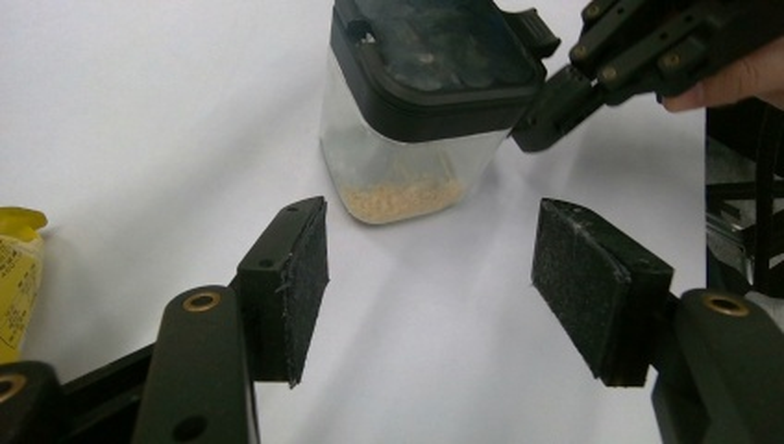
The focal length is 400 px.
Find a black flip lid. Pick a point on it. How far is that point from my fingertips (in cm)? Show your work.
Where the fingertips would meet: at (427, 229), depth ≈ 11.2 cm
Black flip lid: at (439, 58), depth ≈ 15.4 cm
Forward = object depth − fingertip depth = 15.4 − 11.2 = 4.2 cm
Right of the fingertips ≈ 0.8 cm
Down from the fingertips ≈ -6.5 cm
Total distance = √(forward² + right² + down²) = √(4.2² + 0.8² + (-6.5)²) = 7.8 cm
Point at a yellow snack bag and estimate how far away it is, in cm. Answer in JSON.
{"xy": [23, 221], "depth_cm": 15.9}
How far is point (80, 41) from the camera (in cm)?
22.6
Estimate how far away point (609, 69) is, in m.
0.17
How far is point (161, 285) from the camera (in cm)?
17.0
